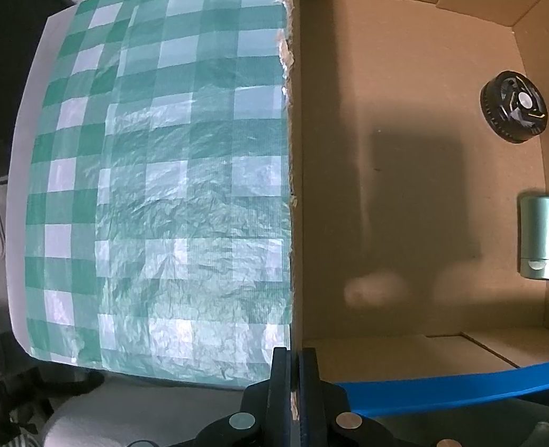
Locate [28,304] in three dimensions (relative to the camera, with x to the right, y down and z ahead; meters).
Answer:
(-0.238, 0.066, 0.239)

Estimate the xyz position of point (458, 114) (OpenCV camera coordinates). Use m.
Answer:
(0.144, -0.093, 0.220)

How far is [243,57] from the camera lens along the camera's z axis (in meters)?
0.239

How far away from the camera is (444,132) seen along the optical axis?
220 mm

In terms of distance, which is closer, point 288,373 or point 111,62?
point 288,373

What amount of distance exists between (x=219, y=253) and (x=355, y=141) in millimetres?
126

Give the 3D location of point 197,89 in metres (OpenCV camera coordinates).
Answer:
(-0.062, -0.109, 0.239)

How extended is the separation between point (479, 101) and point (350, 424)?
0.868 ft

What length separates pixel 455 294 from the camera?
8.27 inches

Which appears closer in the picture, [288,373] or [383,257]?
[288,373]

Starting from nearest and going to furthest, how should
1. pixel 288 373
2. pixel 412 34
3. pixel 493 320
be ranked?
pixel 288 373, pixel 493 320, pixel 412 34

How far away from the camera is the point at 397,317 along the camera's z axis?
0.212 meters

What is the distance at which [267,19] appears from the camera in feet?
0.787

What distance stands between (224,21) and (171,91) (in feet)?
0.260

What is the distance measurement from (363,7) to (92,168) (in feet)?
0.882

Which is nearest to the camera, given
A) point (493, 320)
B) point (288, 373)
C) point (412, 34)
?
point (288, 373)

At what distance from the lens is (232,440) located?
0.064 metres

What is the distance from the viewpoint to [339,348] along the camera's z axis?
0.190m

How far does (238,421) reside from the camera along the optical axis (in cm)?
7.1

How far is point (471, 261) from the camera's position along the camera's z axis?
211mm

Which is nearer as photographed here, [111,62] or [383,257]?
[383,257]

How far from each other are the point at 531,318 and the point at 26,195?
473 millimetres
